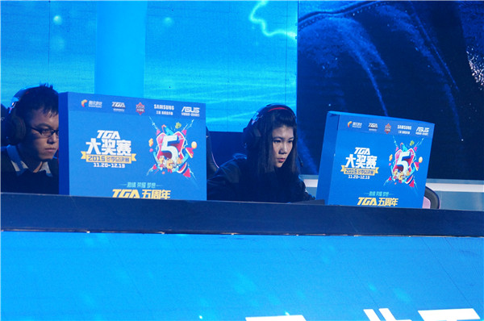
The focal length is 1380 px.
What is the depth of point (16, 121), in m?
4.800
